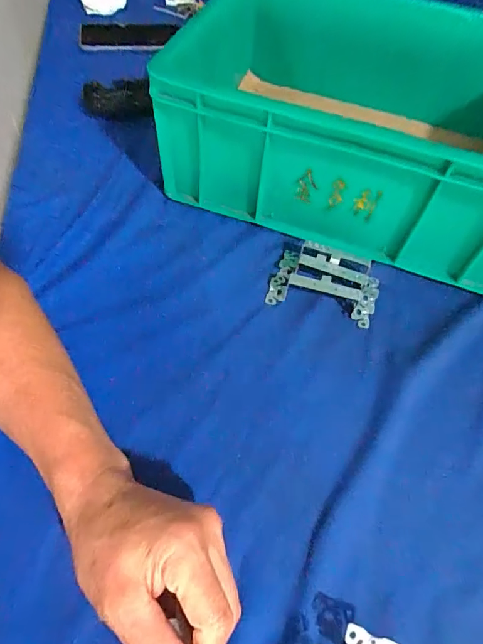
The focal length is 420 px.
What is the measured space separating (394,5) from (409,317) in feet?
1.311

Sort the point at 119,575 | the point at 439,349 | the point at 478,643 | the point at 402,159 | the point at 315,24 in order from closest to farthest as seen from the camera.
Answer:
1. the point at 119,575
2. the point at 478,643
3. the point at 402,159
4. the point at 439,349
5. the point at 315,24

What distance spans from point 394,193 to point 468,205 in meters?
0.068

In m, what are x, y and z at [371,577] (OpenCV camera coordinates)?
(0.094, 0.184, 0.301)

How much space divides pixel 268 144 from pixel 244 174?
0.180 feet

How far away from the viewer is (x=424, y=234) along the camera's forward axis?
42.2cm

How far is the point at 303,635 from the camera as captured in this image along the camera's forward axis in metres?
0.278

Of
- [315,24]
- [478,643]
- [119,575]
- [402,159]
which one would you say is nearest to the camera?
[119,575]

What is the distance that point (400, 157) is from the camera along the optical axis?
0.362m

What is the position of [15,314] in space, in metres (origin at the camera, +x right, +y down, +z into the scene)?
(-0.176, -0.006, 0.324)

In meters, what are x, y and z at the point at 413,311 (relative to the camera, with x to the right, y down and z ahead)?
(0.177, -0.011, 0.431)

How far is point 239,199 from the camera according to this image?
0.476 meters

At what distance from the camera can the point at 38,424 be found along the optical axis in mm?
287

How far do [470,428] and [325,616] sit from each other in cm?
20.0

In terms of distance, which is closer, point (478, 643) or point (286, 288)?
point (478, 643)

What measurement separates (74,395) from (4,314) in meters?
0.084

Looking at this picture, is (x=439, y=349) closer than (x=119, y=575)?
No

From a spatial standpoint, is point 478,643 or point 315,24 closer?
point 478,643

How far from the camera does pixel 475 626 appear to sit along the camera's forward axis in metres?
0.290

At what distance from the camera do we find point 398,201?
40.6 cm

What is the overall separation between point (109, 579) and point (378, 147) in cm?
37.4

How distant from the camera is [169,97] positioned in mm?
378

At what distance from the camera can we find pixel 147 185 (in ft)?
1.657
